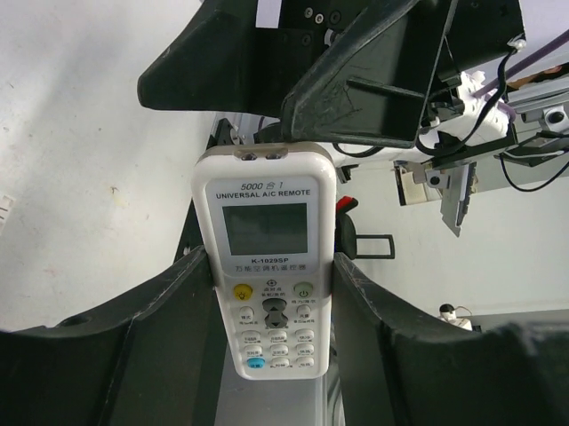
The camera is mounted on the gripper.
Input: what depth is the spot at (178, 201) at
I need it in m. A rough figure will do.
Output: Somewhere near 0.44 m.
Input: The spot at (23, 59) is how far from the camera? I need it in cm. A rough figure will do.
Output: Estimated at 28 cm.
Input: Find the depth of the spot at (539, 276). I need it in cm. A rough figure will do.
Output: Approximately 218 cm.
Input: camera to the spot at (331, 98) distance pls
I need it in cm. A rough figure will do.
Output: That's 13 cm.
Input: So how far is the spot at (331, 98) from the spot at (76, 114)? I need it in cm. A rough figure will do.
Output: Roughly 29 cm in a straight line.
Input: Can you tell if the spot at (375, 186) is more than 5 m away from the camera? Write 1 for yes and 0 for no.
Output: 0
